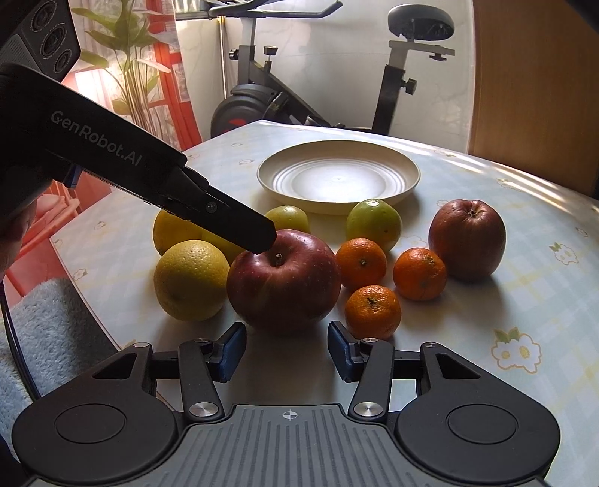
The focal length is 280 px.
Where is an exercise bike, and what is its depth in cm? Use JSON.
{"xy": [258, 97], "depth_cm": 95.9}
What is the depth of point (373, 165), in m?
0.357
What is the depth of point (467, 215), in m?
0.172
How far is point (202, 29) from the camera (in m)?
0.989
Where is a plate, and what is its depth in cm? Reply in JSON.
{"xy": [323, 176], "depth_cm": 34.6}
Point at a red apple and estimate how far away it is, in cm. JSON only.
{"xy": [283, 290], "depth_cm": 11.6}
